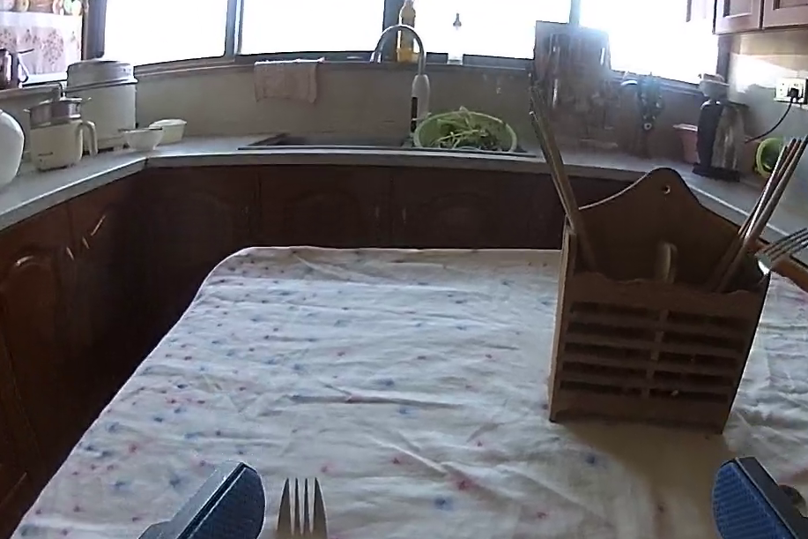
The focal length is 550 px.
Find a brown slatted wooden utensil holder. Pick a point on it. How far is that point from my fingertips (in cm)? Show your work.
Where the fingertips would meet: pixel (483, 447), depth ≈ 13.1 cm
Brown slatted wooden utensil holder: pixel (645, 349), depth ≈ 37.0 cm
Ahead = object depth - fingertip depth = 37.0 - 13.1 = 23.9 cm
Right of the fingertips ≈ 11.3 cm
Down from the fingertips ≈ -0.4 cm
Total distance = sqrt(ahead^2 + right^2 + down^2) = sqrt(23.9^2 + 11.3^2 + (-0.4)^2) = 26.4 cm
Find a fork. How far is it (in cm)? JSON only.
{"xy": [302, 517], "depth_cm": 27.6}
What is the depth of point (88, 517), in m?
0.243
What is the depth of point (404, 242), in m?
1.402
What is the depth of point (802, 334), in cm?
56.8
